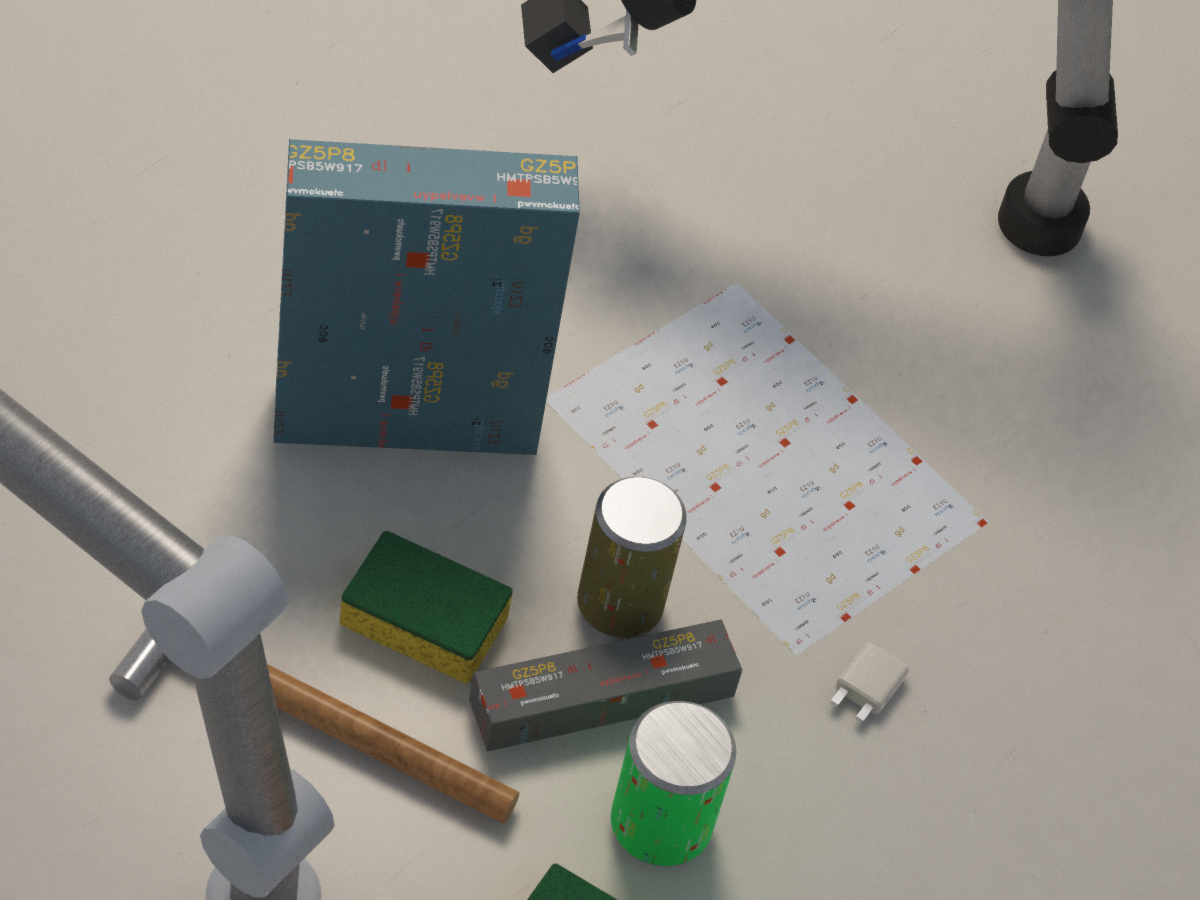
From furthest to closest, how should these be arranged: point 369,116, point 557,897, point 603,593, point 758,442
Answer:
point 369,116
point 758,442
point 603,593
point 557,897

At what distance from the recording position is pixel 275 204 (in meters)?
2.329

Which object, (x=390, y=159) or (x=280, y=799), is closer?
(x=280, y=799)

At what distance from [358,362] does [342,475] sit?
109mm

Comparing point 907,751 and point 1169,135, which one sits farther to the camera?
point 1169,135

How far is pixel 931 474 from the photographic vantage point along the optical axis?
7.368 ft

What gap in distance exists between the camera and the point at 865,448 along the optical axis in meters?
2.253

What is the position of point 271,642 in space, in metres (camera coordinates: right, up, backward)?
(-0.240, -0.141, -2.077)

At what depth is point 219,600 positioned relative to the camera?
5.471 feet

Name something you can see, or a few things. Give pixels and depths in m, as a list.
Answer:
- block [554,28]: 2.232 m
- box [603,684]: 2.044 m

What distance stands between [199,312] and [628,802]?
56.7cm

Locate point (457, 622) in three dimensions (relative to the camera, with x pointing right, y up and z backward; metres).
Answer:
(-0.103, -0.125, -2.062)

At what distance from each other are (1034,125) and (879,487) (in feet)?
1.443

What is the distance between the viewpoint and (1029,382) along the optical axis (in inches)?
91.17

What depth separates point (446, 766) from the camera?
2003 mm

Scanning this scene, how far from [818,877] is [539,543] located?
339 millimetres

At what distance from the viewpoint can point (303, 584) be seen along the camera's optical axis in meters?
2.110

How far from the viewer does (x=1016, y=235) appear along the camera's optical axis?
7.843 ft
